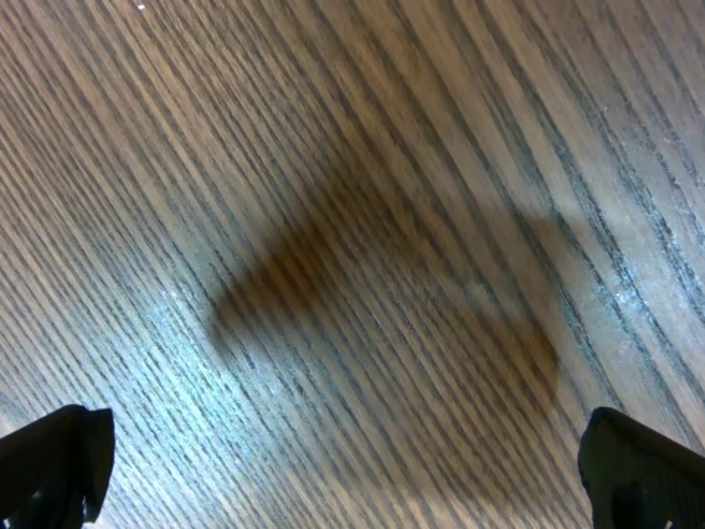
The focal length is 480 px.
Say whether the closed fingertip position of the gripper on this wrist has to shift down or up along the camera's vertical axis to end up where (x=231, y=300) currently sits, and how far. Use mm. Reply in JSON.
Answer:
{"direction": "up", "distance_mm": 25}

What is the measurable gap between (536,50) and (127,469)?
14.8 centimetres

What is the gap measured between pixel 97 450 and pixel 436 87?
0.102 m

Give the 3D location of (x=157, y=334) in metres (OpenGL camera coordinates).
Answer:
(-0.051, -0.018, -0.121)

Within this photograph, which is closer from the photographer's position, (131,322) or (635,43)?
(635,43)

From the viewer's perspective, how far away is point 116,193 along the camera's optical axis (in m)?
0.114

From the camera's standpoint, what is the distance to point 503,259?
10.7 centimetres

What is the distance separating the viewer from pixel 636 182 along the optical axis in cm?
10.1

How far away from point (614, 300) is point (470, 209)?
0.122 feet

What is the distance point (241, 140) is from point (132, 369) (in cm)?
6.8

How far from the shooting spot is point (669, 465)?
2.88 inches

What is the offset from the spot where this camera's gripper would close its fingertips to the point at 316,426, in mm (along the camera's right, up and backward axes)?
(-3, -8, -27)

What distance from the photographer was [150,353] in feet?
0.402

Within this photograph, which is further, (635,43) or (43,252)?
(43,252)

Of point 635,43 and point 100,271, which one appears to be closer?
point 635,43

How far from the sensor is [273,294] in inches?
4.53

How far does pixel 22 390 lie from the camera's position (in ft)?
0.427

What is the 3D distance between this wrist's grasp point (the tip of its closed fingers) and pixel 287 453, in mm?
36

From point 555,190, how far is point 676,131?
25 mm

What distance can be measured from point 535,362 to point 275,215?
0.069 metres

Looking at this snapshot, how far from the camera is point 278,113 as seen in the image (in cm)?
10.6

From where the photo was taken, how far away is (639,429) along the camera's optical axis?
83 millimetres

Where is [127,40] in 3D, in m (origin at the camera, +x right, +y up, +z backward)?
(-0.052, 0.051, -0.105)

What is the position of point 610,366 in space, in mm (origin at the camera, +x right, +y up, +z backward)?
(58, -23, -110)

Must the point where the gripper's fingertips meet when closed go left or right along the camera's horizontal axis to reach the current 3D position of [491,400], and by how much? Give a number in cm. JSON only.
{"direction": "right", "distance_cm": 3.9}
